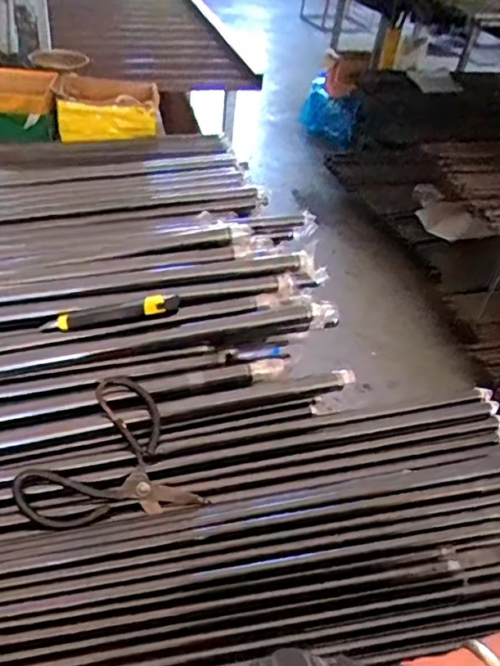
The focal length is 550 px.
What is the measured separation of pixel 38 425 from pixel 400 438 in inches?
15.82

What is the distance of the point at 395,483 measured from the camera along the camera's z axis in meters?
0.57

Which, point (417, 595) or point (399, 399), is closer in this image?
point (417, 595)

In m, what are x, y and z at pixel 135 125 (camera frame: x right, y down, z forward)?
(-0.231, -0.412, 1.149)

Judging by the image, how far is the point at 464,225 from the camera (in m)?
2.25

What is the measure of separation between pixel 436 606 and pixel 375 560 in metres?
0.07

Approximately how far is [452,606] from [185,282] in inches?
17.61

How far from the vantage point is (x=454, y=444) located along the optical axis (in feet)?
2.12

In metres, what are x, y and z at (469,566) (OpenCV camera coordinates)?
(0.206, 0.219, 0.513)

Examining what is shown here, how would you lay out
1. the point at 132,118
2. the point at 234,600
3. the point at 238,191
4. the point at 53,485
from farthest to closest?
the point at 132,118 > the point at 238,191 > the point at 53,485 > the point at 234,600

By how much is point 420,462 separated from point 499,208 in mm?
1544

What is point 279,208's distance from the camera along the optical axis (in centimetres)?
291.2

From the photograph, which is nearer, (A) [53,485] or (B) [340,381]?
(A) [53,485]

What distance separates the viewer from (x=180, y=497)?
533mm

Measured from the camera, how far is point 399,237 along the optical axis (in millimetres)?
2623

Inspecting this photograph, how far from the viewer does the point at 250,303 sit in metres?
0.69

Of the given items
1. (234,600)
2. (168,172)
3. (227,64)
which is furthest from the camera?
(227,64)

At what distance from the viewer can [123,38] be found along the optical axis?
2.25m

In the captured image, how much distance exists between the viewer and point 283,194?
289.4 centimetres

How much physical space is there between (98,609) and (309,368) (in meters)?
1.59

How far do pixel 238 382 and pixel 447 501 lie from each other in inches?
9.82

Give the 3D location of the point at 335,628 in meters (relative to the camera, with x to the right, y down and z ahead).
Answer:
(0.075, 0.257, 0.463)
